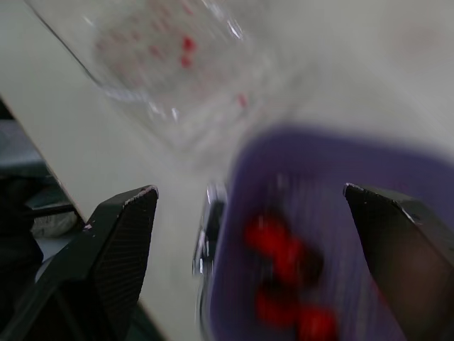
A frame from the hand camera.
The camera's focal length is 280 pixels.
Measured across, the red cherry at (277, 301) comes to 2.8 cm.
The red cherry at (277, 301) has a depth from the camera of 17.7 cm.
